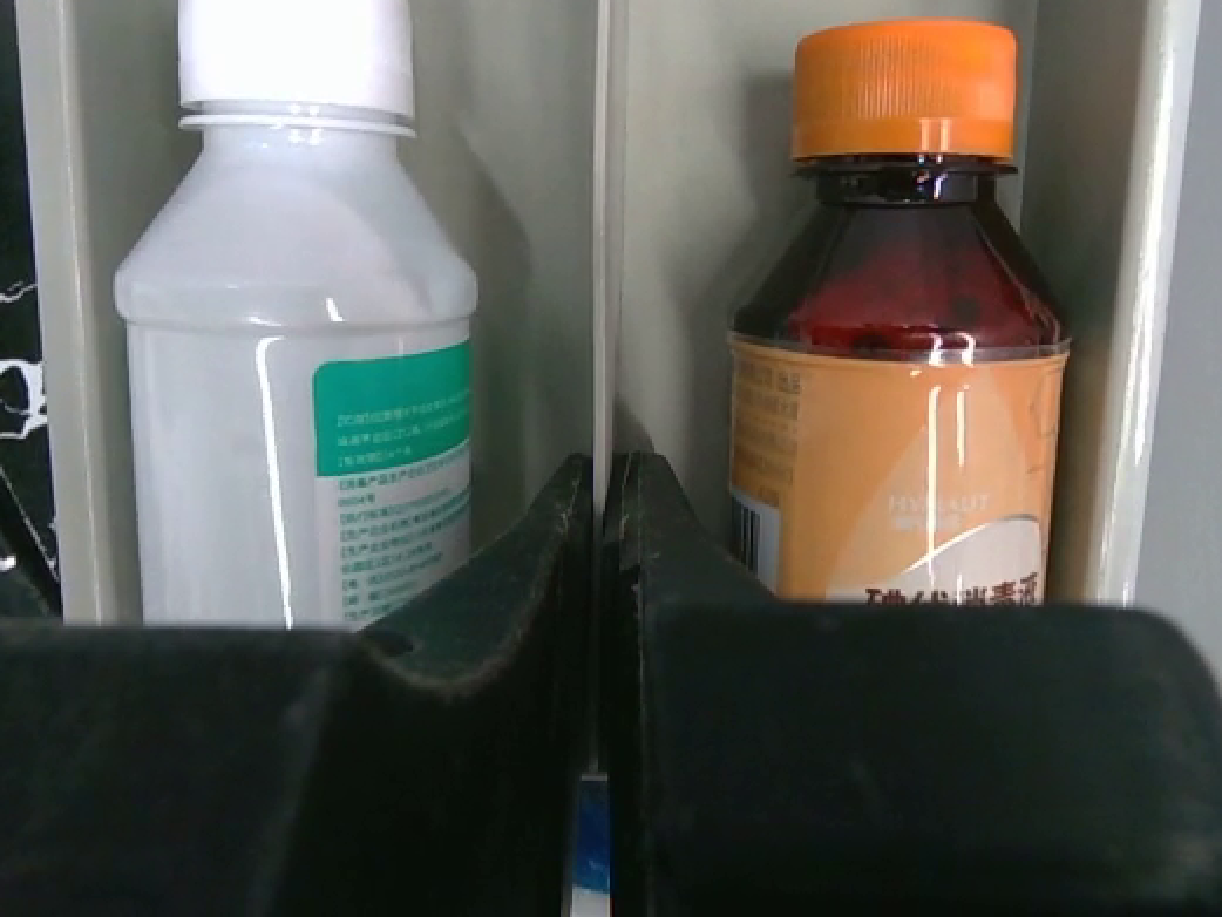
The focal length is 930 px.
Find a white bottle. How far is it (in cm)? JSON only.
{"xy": [294, 306], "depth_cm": 10.5}
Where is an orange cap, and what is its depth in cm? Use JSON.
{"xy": [906, 92], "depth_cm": 10.8}
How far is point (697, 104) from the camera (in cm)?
14.1
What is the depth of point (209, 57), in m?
0.107
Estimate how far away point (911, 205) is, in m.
0.113
